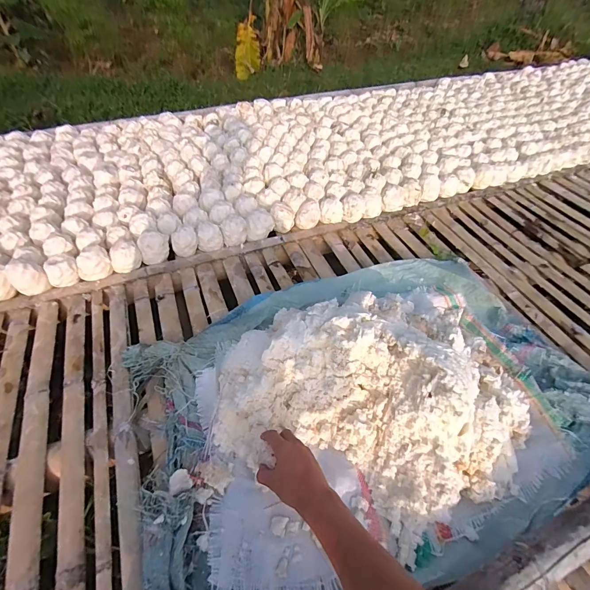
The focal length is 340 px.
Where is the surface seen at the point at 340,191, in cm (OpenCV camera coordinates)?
(15.9, -36.3, 120.1)

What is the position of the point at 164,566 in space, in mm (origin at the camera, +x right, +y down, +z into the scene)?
(-195, 406, 512)

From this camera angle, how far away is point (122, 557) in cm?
54.1

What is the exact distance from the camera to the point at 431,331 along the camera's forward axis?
2.447ft

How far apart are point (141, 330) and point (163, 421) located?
26.8 cm

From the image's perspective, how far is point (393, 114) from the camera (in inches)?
63.18

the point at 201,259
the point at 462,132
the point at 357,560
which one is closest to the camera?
the point at 357,560

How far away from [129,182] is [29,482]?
903mm

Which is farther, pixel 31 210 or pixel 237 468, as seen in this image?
pixel 31 210

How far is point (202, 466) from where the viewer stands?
61.3 centimetres

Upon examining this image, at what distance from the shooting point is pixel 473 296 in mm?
916

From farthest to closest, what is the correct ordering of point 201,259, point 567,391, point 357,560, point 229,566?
point 201,259
point 567,391
point 229,566
point 357,560

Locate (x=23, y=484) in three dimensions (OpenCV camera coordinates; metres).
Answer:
(-0.484, 0.337, 0.609)

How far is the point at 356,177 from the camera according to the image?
1245mm

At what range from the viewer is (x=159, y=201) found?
111.7 cm

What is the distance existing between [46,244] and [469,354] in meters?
1.095

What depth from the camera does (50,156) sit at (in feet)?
4.118

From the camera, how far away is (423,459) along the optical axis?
59.5cm

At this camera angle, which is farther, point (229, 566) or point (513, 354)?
point (513, 354)

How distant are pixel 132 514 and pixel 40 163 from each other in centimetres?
122.6

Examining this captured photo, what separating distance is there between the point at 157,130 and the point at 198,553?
1455 millimetres

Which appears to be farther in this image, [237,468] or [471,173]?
[471,173]

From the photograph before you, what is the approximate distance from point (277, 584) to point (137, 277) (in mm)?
789
